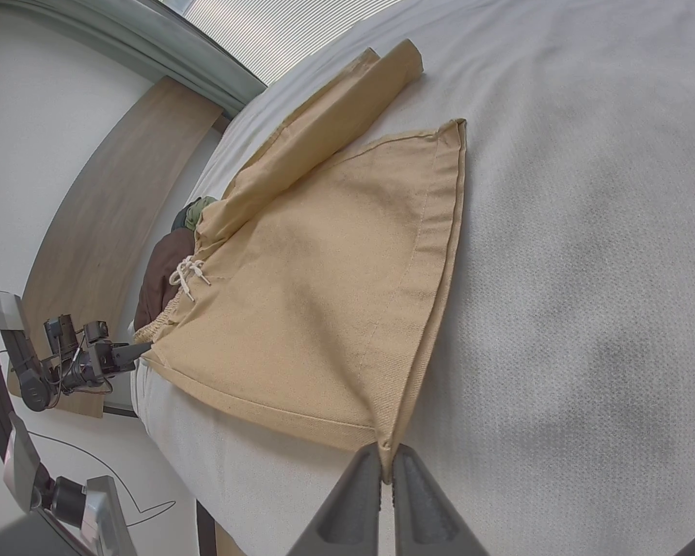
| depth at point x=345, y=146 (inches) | 10.7 |
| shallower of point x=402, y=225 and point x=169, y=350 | point x=402, y=225 |
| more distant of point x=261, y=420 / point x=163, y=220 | point x=163, y=220 |
